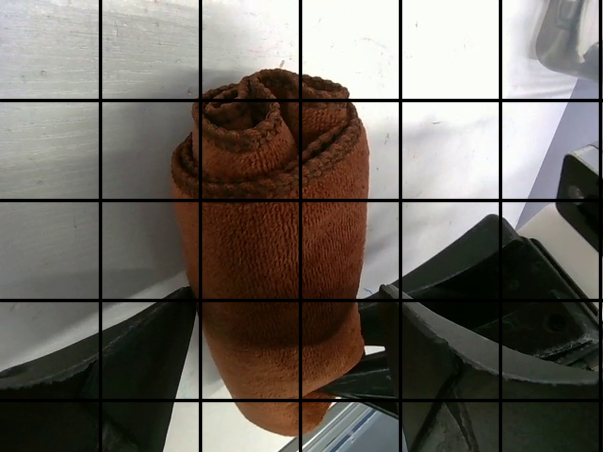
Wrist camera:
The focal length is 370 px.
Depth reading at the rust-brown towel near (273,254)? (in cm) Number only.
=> 11.2
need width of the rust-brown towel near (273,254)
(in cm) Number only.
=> 6.3
